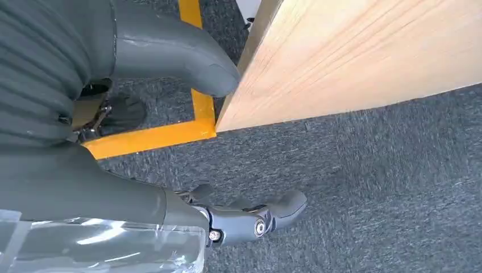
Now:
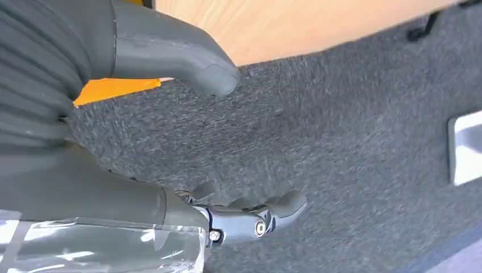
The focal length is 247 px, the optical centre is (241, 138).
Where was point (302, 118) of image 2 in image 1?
[362, 177]
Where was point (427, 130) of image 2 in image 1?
out of view
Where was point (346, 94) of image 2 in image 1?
[414, 152]
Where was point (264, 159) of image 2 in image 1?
[317, 220]
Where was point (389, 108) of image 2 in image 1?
[469, 171]
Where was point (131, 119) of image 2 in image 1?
[185, 168]
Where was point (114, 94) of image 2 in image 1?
[172, 142]
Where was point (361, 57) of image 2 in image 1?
[430, 113]
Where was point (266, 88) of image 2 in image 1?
[323, 143]
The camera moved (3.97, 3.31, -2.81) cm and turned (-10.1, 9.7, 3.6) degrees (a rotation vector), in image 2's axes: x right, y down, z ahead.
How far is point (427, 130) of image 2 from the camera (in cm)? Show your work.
Match in image 1: out of view, so can't triangulate
Estimated depth ≈ 118.1 cm
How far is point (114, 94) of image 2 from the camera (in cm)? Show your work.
Match in image 1: (172, 142)
Lens distortion: small
With the camera's turn undone = (172, 142) rotated by (10.1, -9.7, -3.6) degrees = (122, 103)
Shift in y = 103 - 94 = 9 px, too small to triangulate
Estimated depth ≈ 73.2 cm
